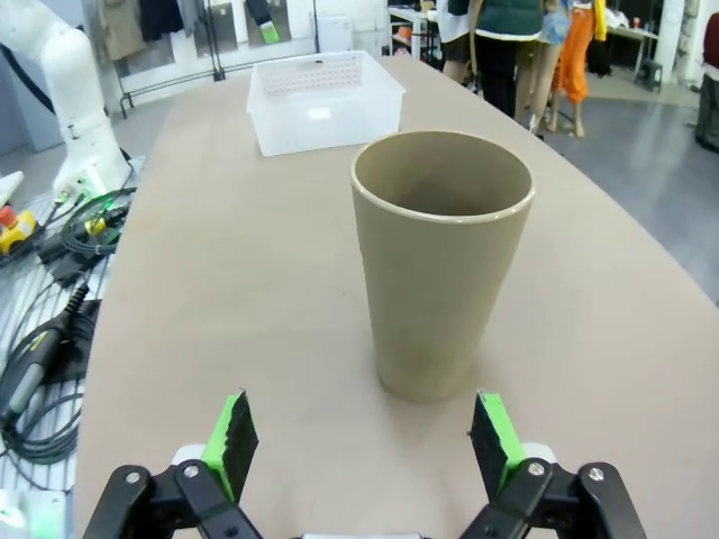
> closer one? the spot at pixel [583, 109] / the spot at pixel [483, 250]
the spot at pixel [483, 250]
> Find the real distance, not the image one, between the spot at pixel [426, 444] and the spot at pixel [583, 109]. I need it in m.
3.57 m
> Along the viewing direction, how far away is the spot at pixel [426, 444] (m)?
0.25 m
